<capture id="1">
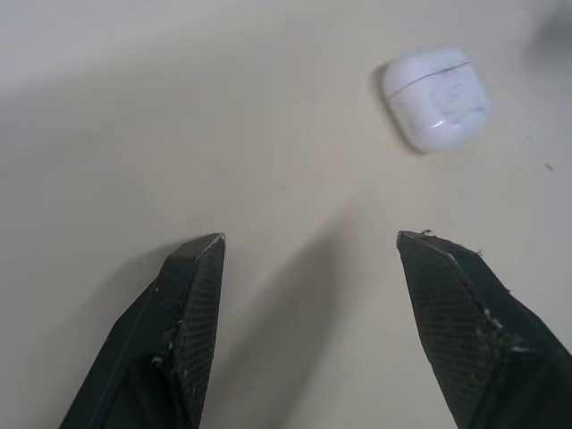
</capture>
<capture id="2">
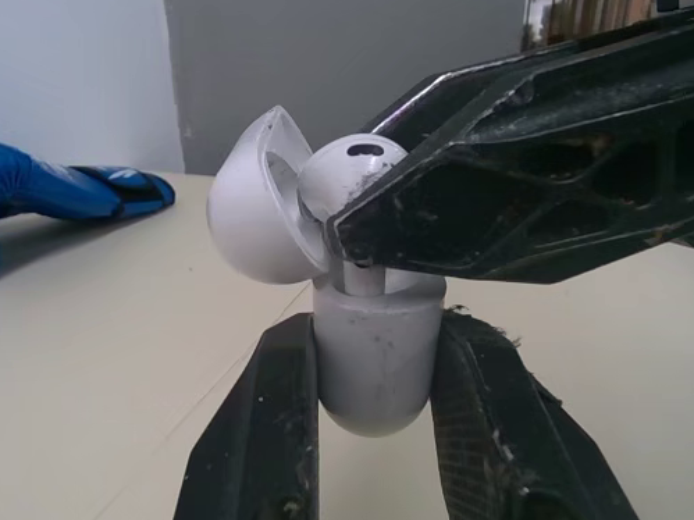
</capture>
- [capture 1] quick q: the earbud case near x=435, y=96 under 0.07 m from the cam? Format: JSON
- {"value": false}
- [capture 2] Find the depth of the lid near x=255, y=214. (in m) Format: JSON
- {"value_m": 0.072}
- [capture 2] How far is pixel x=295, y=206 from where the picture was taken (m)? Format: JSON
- {"value_m": 0.078}
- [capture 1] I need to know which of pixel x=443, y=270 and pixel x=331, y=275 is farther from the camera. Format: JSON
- {"value": "pixel x=331, y=275"}
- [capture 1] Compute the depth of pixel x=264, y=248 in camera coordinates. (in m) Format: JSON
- {"value_m": 0.108}
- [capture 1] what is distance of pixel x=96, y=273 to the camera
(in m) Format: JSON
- {"value_m": 0.087}
